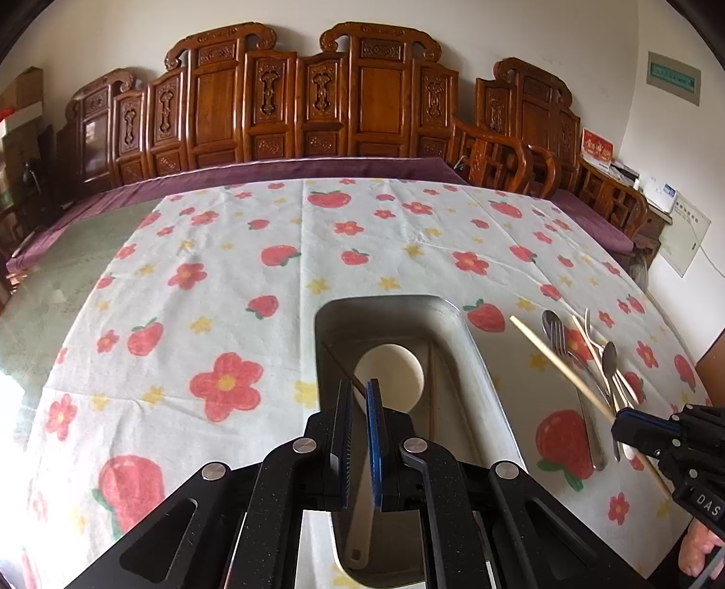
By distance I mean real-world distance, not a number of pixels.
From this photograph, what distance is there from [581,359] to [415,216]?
344 millimetres

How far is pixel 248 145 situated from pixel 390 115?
60.7cm

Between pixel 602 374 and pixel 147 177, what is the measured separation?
1.624 metres

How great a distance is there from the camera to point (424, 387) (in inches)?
9.48

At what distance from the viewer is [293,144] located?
1.086m

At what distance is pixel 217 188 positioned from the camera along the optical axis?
56.0cm

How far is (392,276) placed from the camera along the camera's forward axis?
353 millimetres

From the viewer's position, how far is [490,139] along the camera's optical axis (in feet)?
2.749

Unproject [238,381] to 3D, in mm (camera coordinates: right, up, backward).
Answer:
(-108, -75, -231)

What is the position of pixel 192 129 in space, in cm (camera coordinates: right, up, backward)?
(-72.4, 73.0, -96.7)

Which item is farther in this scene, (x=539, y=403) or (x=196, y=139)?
(x=196, y=139)

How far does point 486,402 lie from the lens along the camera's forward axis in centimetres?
18.7

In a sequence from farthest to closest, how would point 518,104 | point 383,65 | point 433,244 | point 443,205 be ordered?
point 518,104
point 383,65
point 443,205
point 433,244

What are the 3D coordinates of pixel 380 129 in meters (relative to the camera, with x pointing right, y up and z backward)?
(0.078, 0.702, -1.104)

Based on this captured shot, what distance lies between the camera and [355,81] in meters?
0.990

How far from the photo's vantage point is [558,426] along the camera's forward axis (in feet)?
0.691

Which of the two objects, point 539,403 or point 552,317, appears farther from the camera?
point 552,317

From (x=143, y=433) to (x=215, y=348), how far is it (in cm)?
11.1

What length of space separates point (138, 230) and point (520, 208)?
0.810 m

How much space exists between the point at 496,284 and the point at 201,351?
0.358 metres

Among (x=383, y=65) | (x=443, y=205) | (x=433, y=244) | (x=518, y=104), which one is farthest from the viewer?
(x=518, y=104)

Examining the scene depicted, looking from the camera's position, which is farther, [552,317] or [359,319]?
[552,317]

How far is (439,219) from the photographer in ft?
1.598
